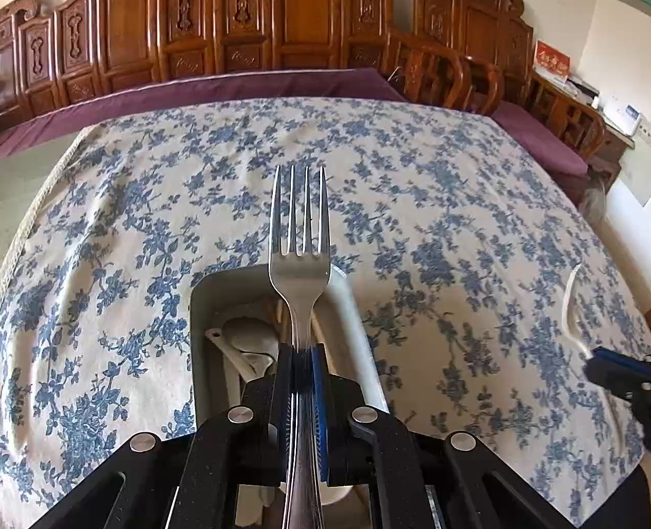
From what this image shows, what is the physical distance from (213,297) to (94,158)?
396 millimetres

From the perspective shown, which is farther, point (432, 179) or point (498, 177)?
point (498, 177)

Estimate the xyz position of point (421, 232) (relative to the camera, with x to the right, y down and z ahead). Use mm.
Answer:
(118, -40, 375)

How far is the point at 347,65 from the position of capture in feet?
3.605

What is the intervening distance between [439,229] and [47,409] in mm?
480

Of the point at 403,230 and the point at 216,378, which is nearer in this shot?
the point at 216,378

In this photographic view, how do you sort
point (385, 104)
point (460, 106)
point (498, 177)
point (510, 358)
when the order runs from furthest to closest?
point (460, 106), point (385, 104), point (498, 177), point (510, 358)

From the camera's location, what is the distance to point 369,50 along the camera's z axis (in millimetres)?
1070

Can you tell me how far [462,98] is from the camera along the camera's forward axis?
28.77 inches

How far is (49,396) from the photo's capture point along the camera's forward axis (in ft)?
0.623

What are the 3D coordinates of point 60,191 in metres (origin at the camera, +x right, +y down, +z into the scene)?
(-0.417, -0.122, 0.362)

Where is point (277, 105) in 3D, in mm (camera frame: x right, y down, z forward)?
(-90, -315, 564)

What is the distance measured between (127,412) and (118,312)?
10.2cm

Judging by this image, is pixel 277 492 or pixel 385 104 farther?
pixel 385 104

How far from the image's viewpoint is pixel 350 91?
93.2cm

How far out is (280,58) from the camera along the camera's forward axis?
1.032 metres

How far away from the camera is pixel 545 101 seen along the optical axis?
1123 millimetres

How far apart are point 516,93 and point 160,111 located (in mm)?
1607

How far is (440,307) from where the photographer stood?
308mm

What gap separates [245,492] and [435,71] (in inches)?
41.77

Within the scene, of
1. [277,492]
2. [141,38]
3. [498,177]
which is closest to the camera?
[277,492]

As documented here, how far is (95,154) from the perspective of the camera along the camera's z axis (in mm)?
412

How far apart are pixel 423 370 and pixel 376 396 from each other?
84 mm
